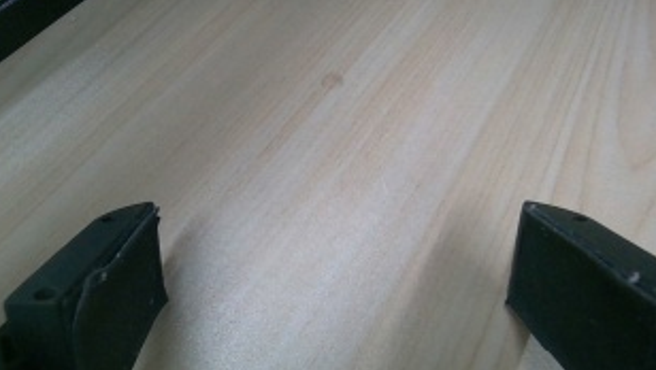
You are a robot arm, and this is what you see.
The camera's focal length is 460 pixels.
The spot at pixel (605, 320) has a depth from the camera of 6.9 cm.
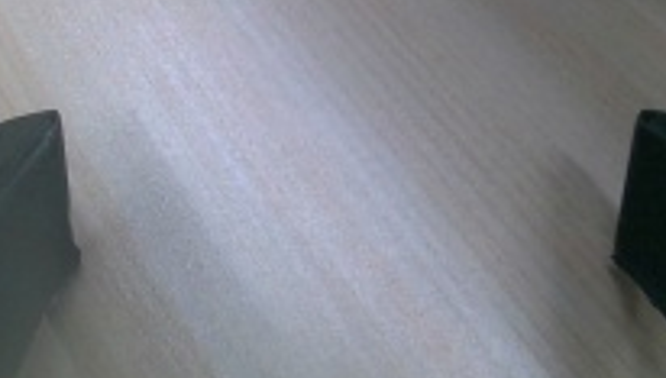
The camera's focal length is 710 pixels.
The spot at pixel (292, 176) has a depth from the camera of 10.8 cm.
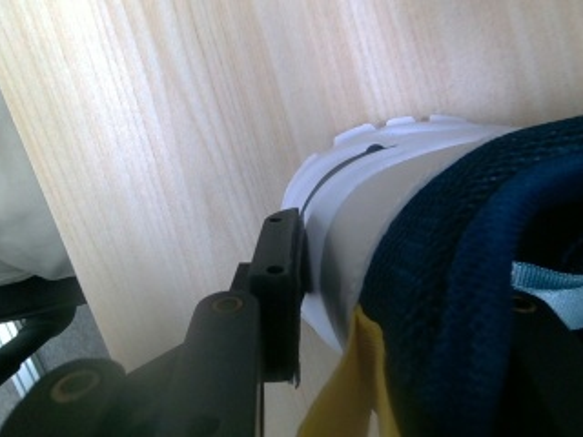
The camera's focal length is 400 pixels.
The spot at pixel (108, 126) has a depth from the camera of 15.7 cm.
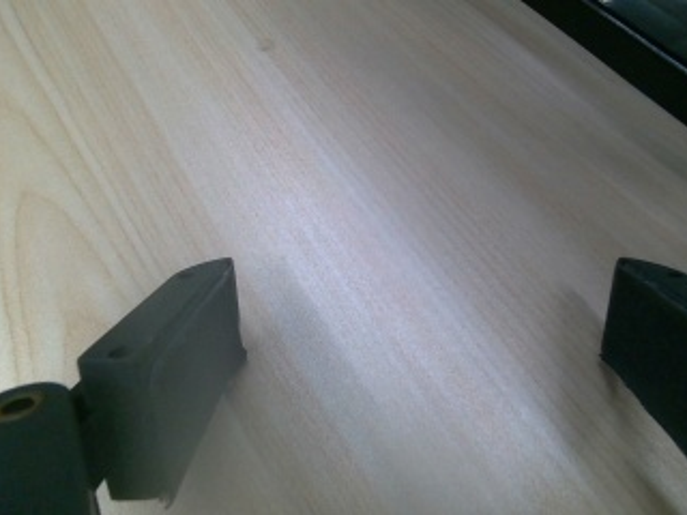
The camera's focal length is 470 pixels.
The spot at pixel (3, 112) has a depth from the camera of 14.8 cm.
